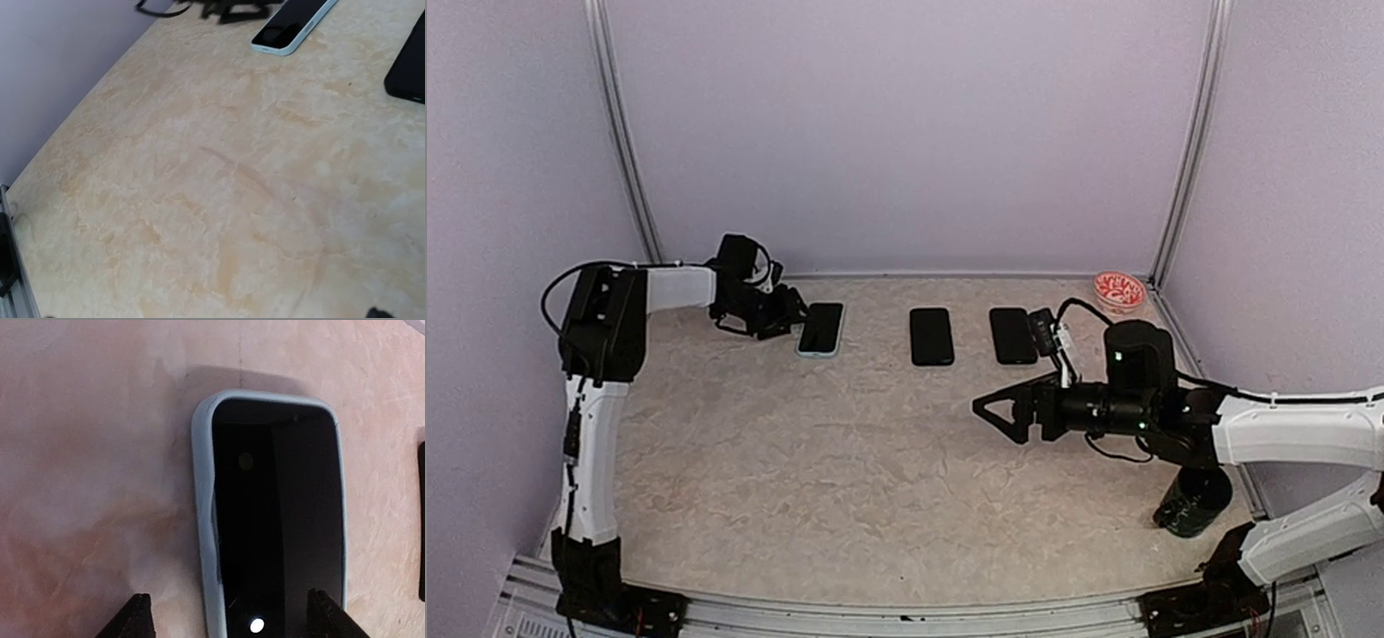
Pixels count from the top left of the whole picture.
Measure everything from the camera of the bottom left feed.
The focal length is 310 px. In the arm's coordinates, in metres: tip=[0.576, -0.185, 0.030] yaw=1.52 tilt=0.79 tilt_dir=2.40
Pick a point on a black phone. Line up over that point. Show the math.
Black phone: at (281, 534)
Spot straight below the gripper: (216, 601)
Offset right in the picture ≈ 0.030 m
Offset up in the picture ≈ 0.022 m
Picture right, in the arm's axes = (cos(yaw), sin(yaw)) = (cos(1.52), sin(1.52)) = (0.051, 0.999)
Picture up, in the arm's axes = (-sin(yaw), cos(yaw)) = (-0.999, 0.051)
Move = offset right × picture right + offset up × picture up = 0.030 × (0.051, 0.999) + 0.022 × (-0.999, 0.051) = (-0.020, 0.031) m
Goal = tip + move = (0.576, -0.185) + (-0.020, 0.031) = (0.556, -0.154) m
Distance to move = √((-0.020)² + 0.031²) = 0.037 m
Lined up already (within 0.02 m)? 0.037 ≥ 0.02, so no
